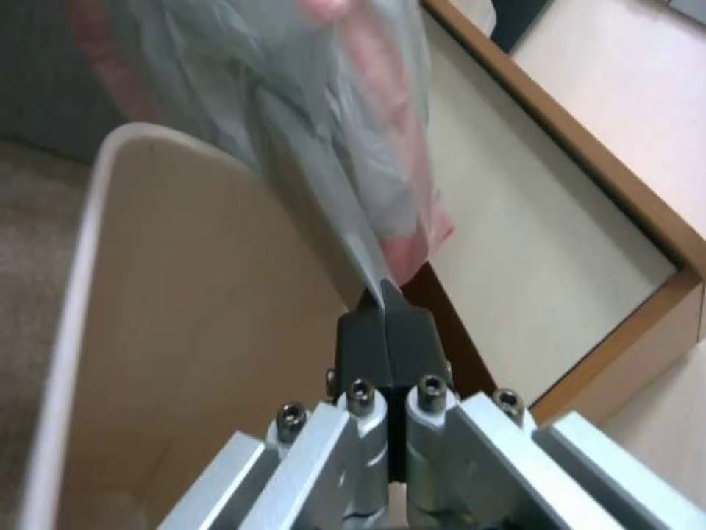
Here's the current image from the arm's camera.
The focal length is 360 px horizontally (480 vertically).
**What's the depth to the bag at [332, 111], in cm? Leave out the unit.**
14.1

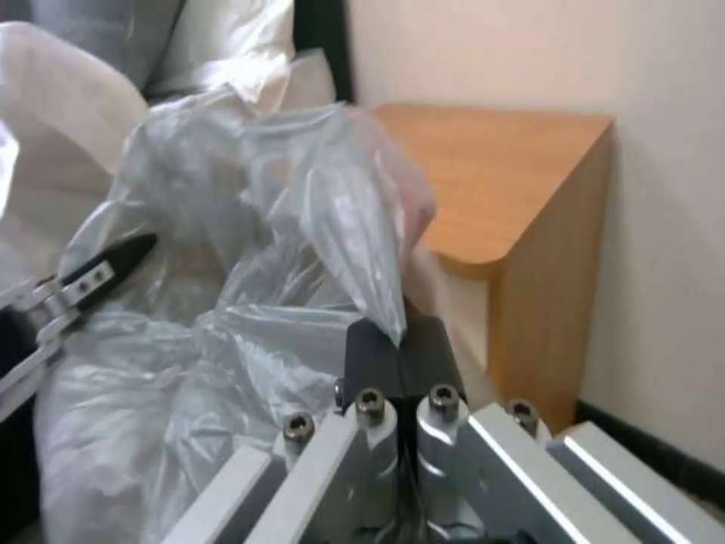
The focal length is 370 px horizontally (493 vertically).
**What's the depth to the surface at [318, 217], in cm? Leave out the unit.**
15.3

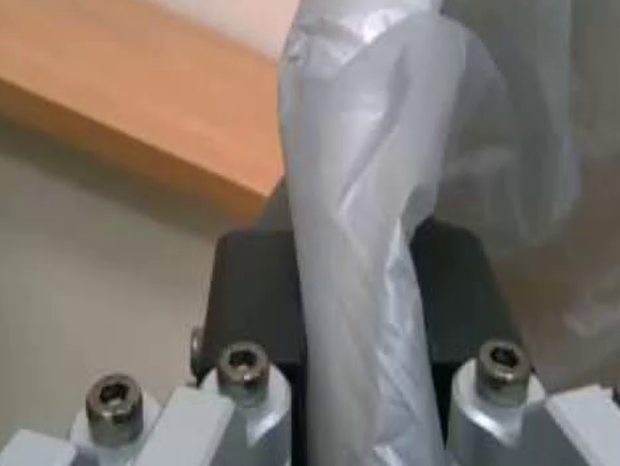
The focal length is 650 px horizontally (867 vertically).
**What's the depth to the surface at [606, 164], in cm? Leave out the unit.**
15.0

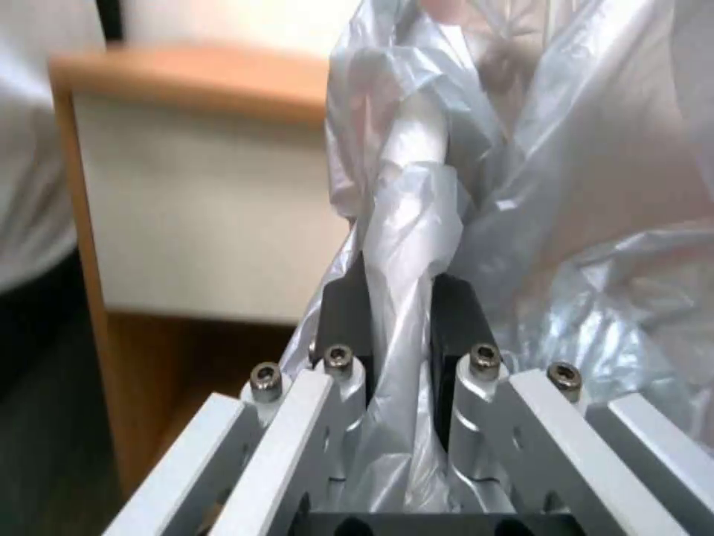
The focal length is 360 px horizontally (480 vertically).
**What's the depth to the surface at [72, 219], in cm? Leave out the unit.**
38.0

